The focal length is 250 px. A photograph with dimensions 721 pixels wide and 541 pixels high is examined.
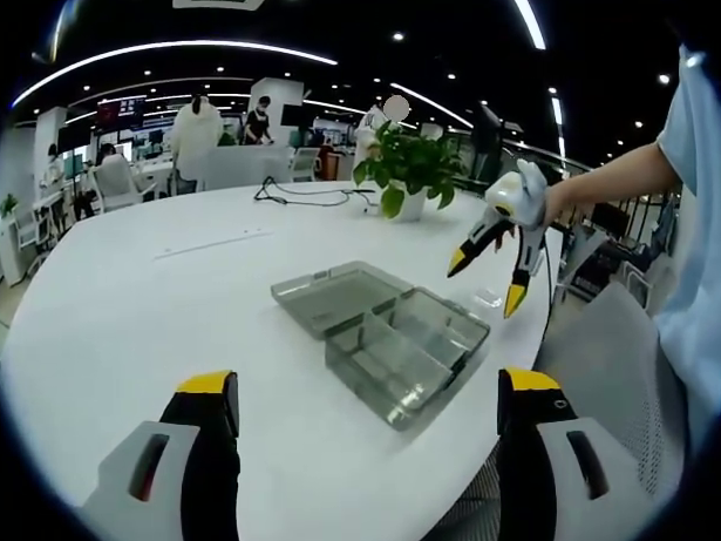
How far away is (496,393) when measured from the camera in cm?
22.6

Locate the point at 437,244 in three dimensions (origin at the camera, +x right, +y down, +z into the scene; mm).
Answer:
(201, -67, 620)

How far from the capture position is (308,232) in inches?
22.74

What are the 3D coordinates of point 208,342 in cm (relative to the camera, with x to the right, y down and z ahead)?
(-17.7, 8.4, 23.9)

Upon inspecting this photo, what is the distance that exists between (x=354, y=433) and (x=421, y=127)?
582.5 cm

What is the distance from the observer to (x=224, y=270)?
379 millimetres

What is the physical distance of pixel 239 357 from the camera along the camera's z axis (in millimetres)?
233

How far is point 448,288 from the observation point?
430mm

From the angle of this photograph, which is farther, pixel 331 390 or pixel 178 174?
pixel 178 174

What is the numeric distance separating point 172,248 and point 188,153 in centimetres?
179.2

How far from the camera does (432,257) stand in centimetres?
54.3

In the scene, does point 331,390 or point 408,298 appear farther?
point 408,298

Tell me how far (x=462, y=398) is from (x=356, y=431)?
0.387 ft

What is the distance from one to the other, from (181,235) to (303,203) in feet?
1.42

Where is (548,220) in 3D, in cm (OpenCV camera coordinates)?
(25.9, -6.8, 26.5)

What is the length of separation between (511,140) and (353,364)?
5.67 m

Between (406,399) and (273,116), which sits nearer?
(406,399)

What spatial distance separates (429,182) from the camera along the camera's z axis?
2.208 ft

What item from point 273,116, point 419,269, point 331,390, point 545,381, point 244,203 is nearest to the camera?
point 545,381

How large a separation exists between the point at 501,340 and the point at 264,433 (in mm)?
323

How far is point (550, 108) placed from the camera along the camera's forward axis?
2.88 meters

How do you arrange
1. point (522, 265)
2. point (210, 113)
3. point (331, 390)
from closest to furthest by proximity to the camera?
point (331, 390), point (522, 265), point (210, 113)

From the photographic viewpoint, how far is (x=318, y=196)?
3.044 feet
